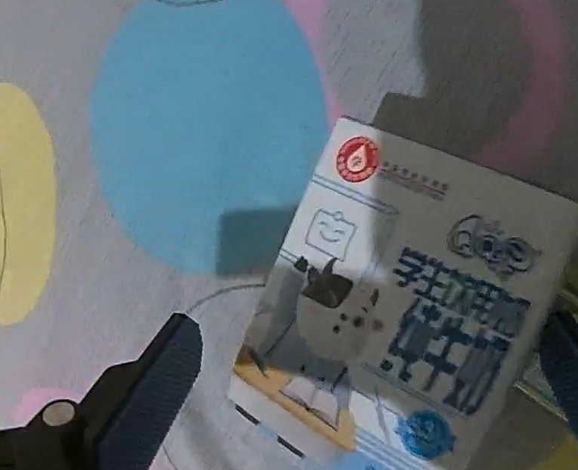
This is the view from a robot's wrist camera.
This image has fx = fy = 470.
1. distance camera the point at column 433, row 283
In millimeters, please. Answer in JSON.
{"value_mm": 93}
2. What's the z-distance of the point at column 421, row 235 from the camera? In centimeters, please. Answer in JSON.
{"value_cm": 9.5}
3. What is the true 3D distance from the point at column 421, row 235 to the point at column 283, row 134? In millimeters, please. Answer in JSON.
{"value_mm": 69}
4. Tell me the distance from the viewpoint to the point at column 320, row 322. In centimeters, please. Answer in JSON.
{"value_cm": 10.6}
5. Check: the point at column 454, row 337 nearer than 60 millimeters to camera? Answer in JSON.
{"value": false}
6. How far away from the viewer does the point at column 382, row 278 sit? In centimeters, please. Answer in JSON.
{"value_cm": 9.9}
